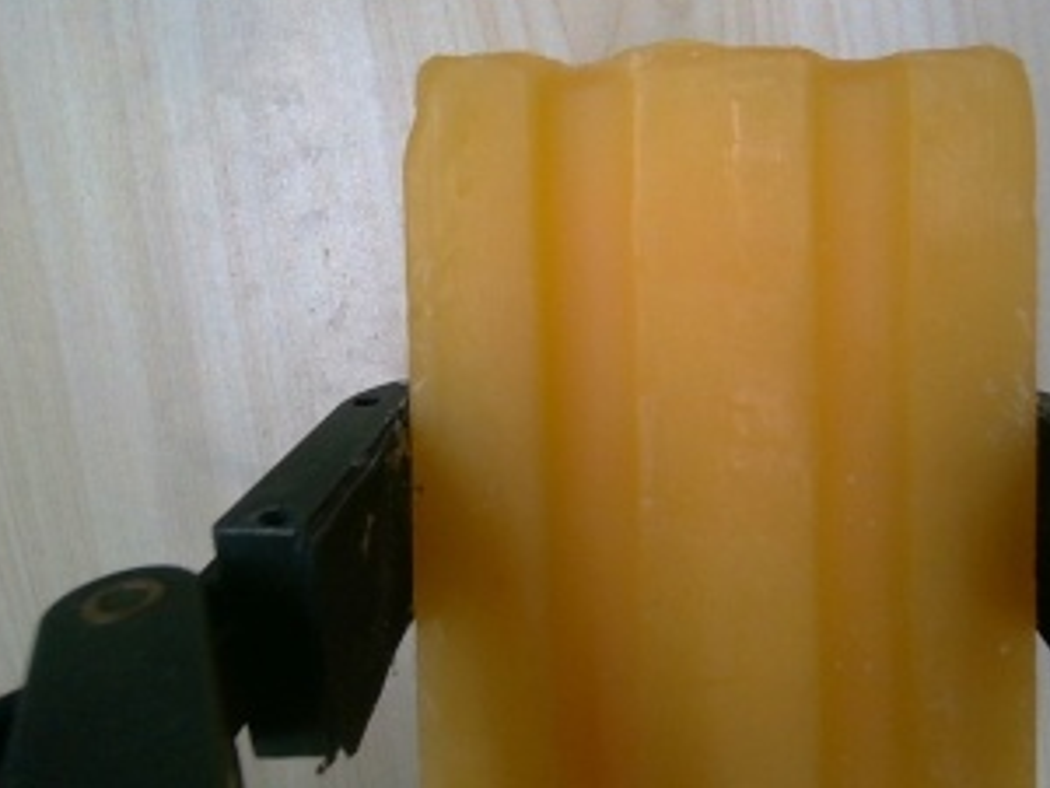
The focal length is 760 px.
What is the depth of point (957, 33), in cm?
16.5
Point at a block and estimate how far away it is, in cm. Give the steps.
Pixel: (722, 422)
Edge pixels: (414, 415), (1034, 415)
Size in the image = 1034 - 414 = 620 px
Physical size ~ 6.3 cm
Depth = focal length * physical size / size in the image = 760 * 6.3 / 620 = 7.7 cm
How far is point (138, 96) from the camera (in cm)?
16.8
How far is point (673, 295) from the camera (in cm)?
7.2
